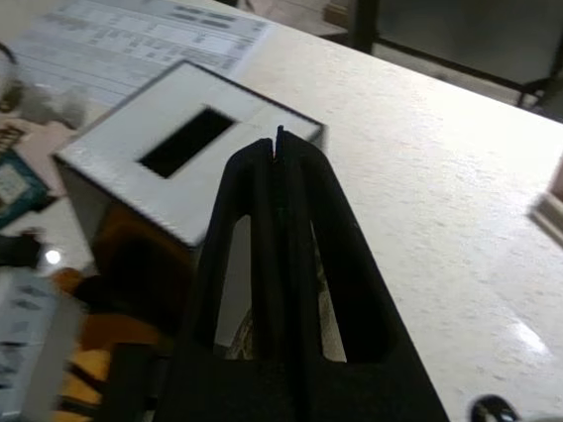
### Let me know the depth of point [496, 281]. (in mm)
Depth: 535 mm.

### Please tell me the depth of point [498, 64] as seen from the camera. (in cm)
Roughly 171.0 cm from the viewpoint.

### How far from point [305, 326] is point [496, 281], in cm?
Straight line: 48.0 cm.

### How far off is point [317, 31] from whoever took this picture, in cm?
222.3 cm or so.

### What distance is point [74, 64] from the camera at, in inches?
It's roughly 29.3 in from the lens.

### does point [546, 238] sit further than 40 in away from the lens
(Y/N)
N

